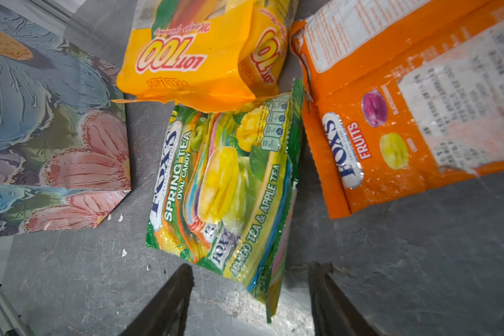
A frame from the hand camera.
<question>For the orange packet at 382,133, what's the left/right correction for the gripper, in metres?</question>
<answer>right 0.072</answer>
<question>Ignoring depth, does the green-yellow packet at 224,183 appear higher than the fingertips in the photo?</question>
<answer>yes</answer>
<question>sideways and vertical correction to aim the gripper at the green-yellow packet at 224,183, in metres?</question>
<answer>left 0.014, up 0.017</answer>
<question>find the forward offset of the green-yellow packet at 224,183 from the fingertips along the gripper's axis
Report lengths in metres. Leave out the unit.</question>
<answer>0.051</answer>
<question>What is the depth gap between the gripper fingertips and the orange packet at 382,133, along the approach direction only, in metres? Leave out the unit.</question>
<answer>0.036</answer>
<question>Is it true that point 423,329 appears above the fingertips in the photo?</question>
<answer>no</answer>
